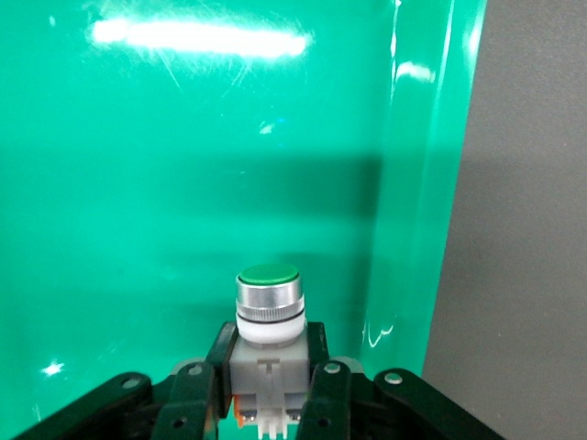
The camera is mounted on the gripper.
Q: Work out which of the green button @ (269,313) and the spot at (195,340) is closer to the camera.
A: That would be the green button @ (269,313).
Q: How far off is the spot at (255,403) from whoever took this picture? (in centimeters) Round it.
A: The depth is 14 centimeters.
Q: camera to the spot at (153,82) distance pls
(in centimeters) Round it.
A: I'd say 16 centimeters.
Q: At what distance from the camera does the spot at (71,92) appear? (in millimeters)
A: I'd say 161 millimeters.
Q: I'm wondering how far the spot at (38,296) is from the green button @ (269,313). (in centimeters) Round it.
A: Looks like 14 centimeters.
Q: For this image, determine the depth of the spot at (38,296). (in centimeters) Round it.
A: 19 centimeters from the camera.
